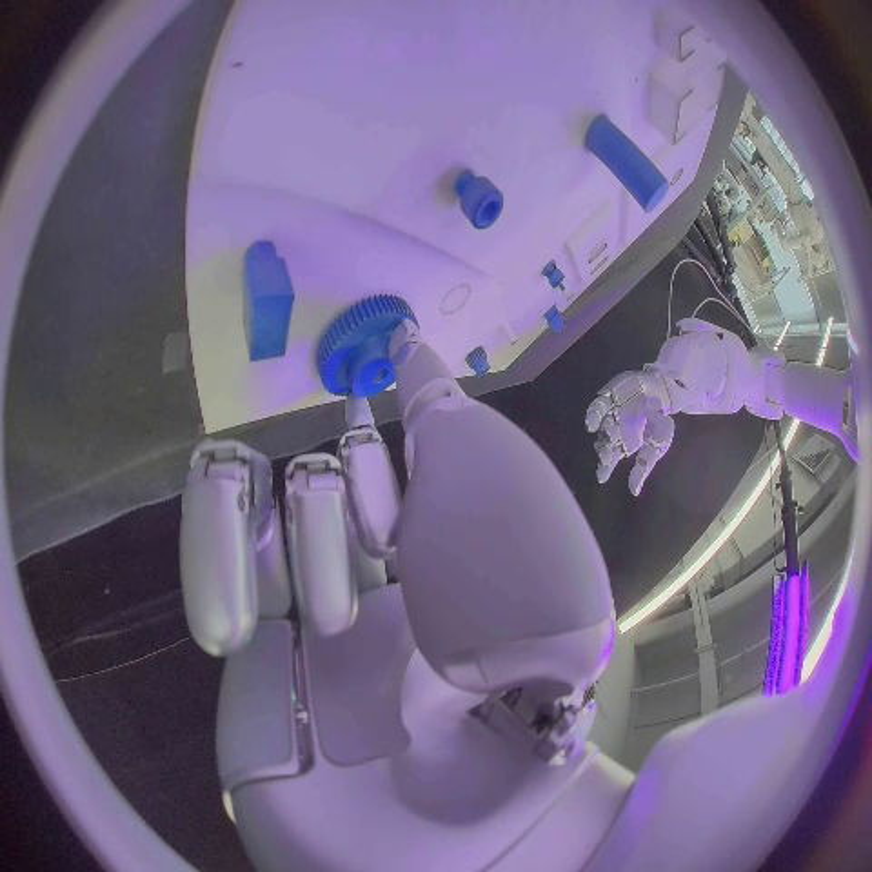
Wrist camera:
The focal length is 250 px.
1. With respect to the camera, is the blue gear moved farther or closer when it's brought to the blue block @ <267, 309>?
closer
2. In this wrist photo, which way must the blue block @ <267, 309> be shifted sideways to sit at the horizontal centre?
right
